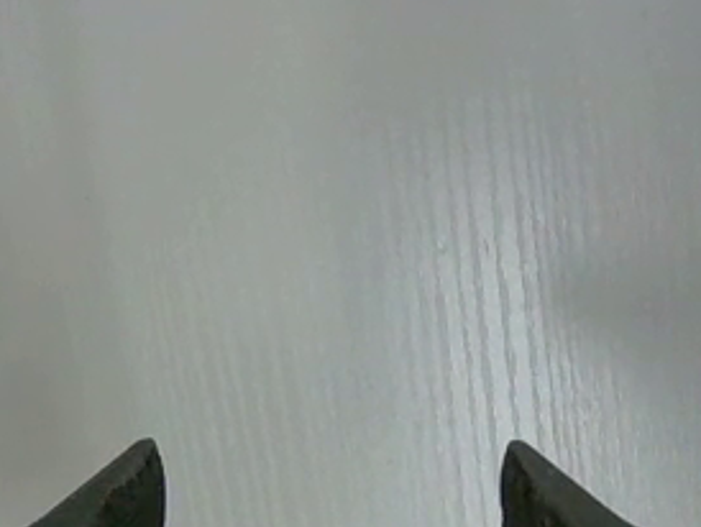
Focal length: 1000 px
Which one is more in the foreground, the surface at (438, 341) or the surface at (16, 507)?
1. the surface at (16, 507)
2. the surface at (438, 341)
2.
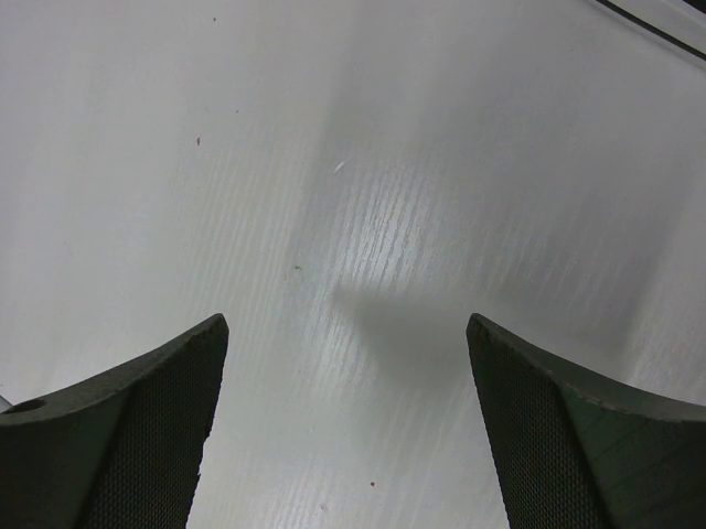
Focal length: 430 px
Which one is more in the foreground, the surface at (432, 414) or the surface at (54, 146)?
1. the surface at (54, 146)
2. the surface at (432, 414)
2.
